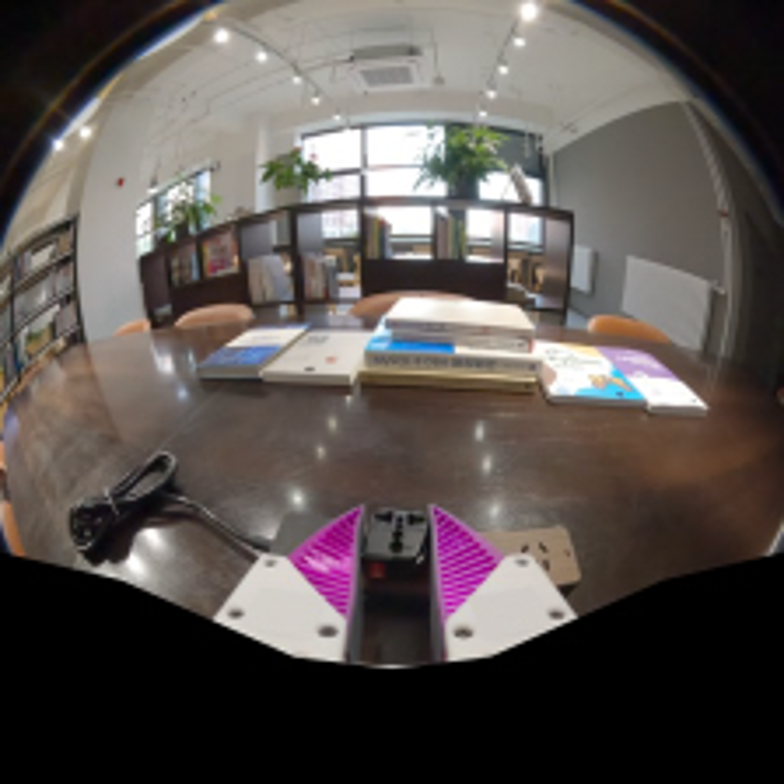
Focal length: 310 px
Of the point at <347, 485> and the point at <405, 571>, the point at <405, 571> is higher.
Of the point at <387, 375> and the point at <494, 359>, the point at <494, 359> is higher.
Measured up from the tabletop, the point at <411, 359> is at 38 millimeters.
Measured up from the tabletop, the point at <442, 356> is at 45 millimeters.
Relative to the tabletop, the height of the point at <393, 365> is 27 millimeters.
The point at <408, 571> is 44 millimeters above the tabletop.
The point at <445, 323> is 85 millimeters above the tabletop.
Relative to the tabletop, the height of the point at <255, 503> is 0 millimeters.
